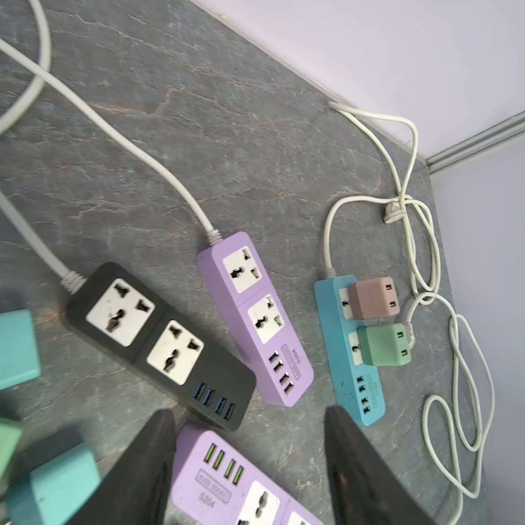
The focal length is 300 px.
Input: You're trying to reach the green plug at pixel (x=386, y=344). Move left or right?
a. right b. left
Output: a
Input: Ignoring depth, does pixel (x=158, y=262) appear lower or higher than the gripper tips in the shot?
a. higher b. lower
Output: a
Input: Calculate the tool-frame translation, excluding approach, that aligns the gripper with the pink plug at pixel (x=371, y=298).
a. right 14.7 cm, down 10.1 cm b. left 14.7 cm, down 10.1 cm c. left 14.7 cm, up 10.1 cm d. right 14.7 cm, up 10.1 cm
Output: a
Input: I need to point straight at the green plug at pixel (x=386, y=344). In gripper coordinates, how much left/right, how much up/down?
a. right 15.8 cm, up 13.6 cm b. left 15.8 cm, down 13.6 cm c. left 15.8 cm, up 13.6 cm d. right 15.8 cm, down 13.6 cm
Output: d
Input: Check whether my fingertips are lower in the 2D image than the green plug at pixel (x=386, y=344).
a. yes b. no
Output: a
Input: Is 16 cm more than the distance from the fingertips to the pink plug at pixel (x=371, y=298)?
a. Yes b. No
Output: b
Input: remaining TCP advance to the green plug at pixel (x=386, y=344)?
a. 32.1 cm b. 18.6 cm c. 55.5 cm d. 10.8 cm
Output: b
